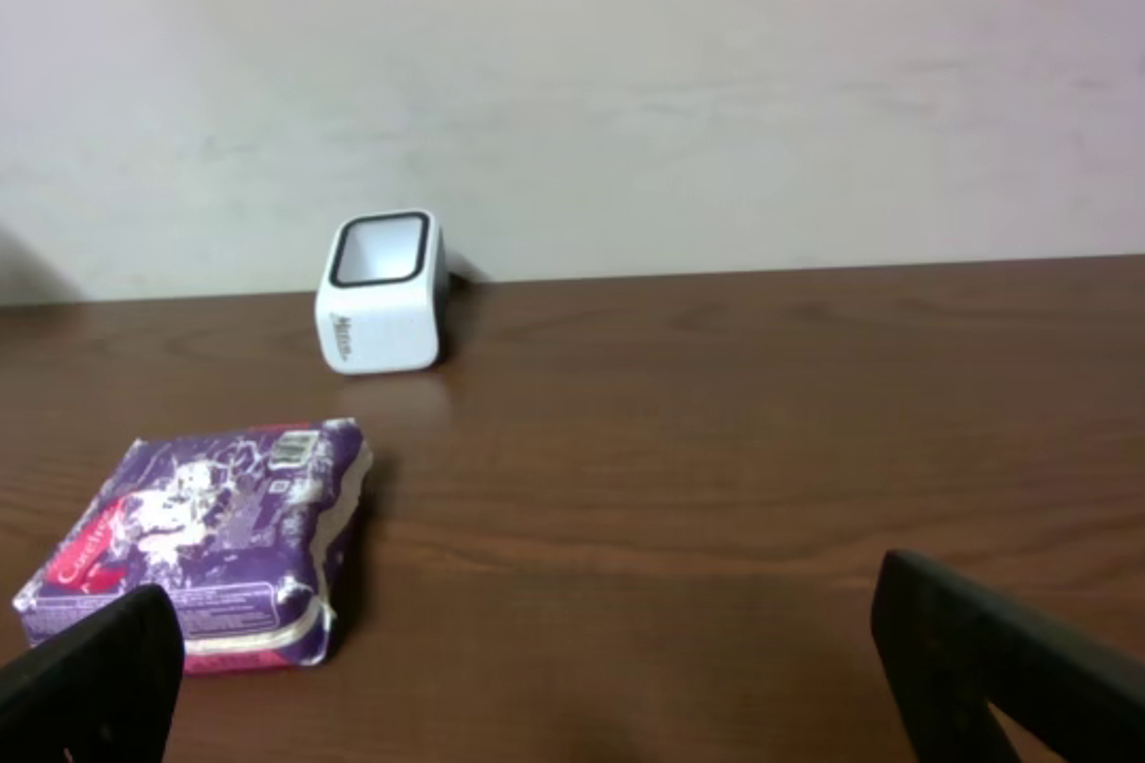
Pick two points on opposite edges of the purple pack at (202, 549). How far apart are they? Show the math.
Actual size ≈ 12.7 cm
Endpoints: (49, 560), (347, 540)
Apparent size = sqrt((347 - 49)^2 + (560 - 540)^2) = 299 px
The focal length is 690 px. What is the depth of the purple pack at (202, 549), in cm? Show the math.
Distance from the camera = focal length * actual size / apparent size = 690 * 12.7 / 299 = 29.3 cm
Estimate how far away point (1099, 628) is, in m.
0.26
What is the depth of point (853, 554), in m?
0.31
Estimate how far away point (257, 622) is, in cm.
27.3
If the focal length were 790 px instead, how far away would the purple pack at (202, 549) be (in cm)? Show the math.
Distance from the camera = focal length * actual size / apparent size = 790 * 12.7 / 299 = 33.6 cm
